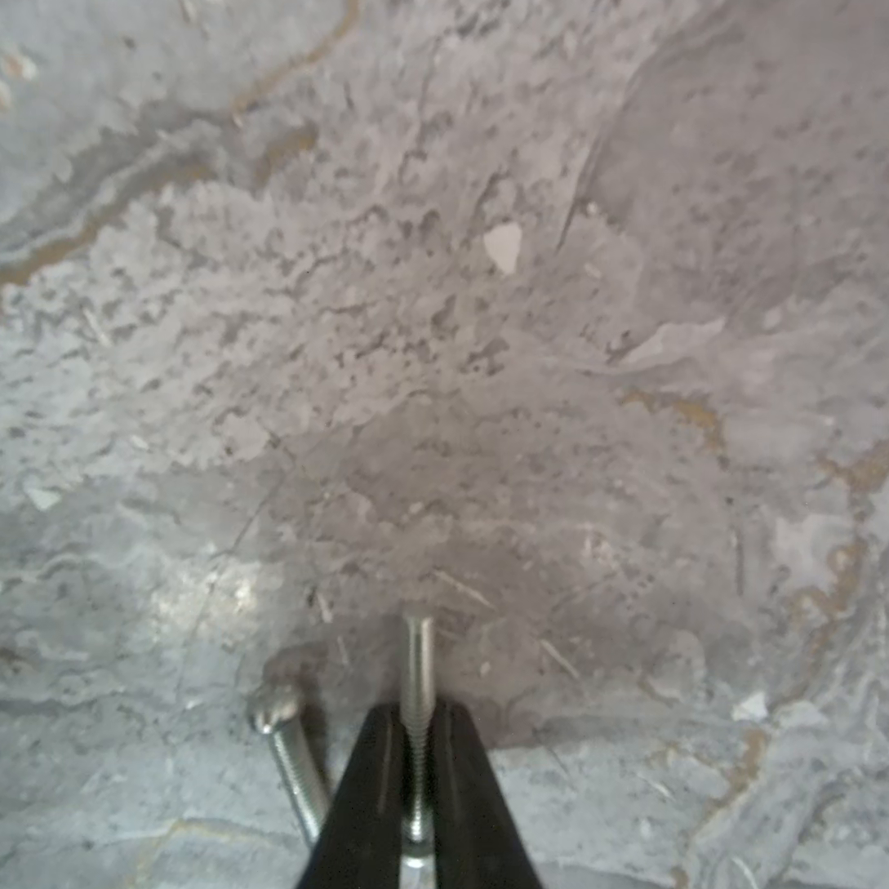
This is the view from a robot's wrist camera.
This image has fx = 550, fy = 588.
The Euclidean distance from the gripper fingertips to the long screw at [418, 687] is 1.0 cm.
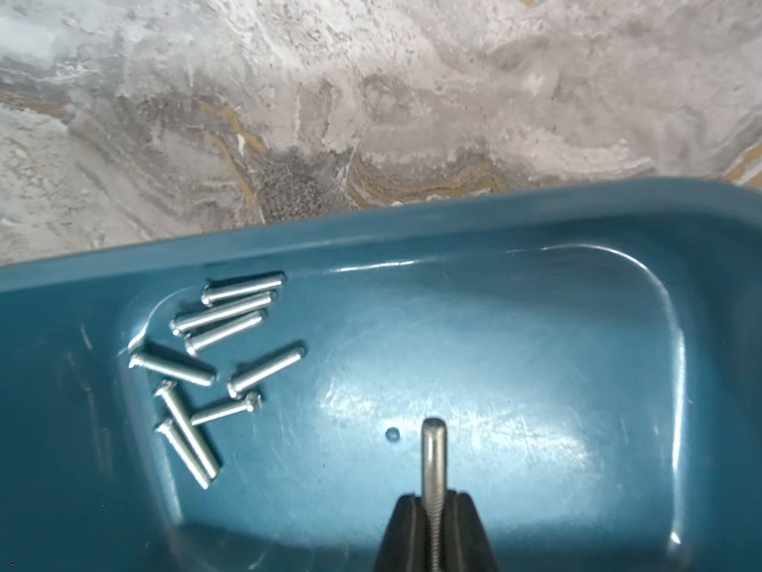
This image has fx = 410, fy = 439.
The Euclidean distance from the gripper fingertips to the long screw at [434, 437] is 1.9 cm.
